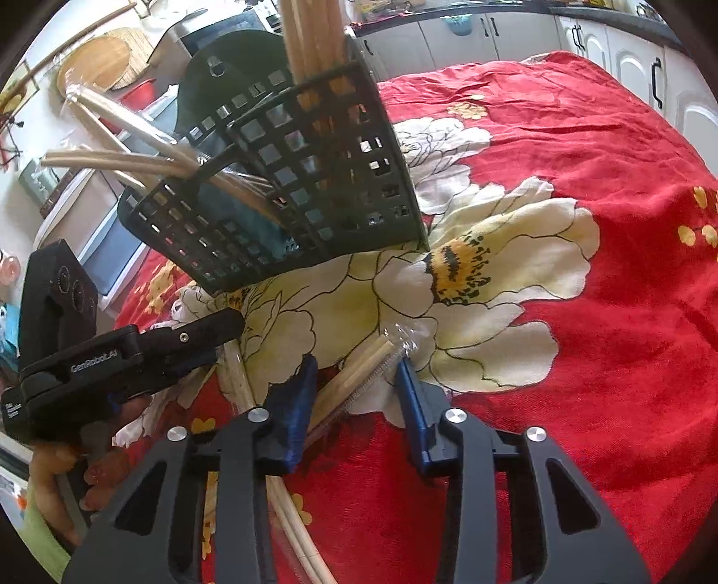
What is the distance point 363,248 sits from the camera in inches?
6.05

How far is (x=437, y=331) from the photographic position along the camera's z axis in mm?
116

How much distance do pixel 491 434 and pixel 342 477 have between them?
0.06 metres

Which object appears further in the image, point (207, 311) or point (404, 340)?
point (207, 311)

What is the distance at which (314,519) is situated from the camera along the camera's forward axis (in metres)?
0.09

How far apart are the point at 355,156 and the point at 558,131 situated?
184mm

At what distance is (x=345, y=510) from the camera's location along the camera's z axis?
0.288 ft

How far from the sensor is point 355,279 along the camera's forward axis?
143 mm

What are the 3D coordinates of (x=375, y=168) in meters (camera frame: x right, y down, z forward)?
(0.009, -0.058, 0.117)

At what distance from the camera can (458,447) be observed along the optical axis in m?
0.07

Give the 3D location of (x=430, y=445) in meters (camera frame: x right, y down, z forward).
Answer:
(0.022, 0.044, 0.071)

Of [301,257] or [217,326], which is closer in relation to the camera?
[217,326]

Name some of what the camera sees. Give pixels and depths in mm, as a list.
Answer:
- dark grid utensil basket (310, 198): 130 mm
- cloth (584, 270): 94 mm

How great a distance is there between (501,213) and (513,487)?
0.411 feet

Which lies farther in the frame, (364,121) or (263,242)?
(263,242)

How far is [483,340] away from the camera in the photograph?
10.6cm

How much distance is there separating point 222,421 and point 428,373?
118 mm

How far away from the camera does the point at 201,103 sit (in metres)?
0.13
